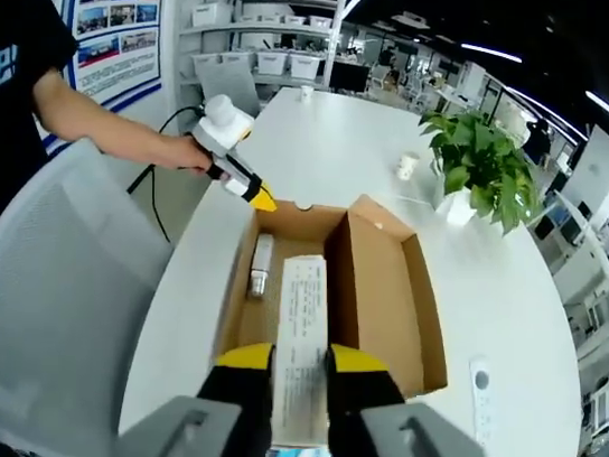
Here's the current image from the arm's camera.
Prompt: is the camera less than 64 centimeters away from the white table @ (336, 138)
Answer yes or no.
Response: no

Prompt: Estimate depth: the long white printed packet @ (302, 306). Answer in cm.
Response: 12.6 centimeters

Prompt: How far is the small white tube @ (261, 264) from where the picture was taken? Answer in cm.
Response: 36.8 centimeters

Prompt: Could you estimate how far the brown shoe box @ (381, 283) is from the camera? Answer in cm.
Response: 33.4 centimeters

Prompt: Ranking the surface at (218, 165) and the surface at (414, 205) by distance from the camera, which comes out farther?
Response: the surface at (414, 205)

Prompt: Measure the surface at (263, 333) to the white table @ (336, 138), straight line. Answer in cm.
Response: 72.7 centimeters

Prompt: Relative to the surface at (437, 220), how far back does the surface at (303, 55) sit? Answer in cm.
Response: 119.1 centimeters

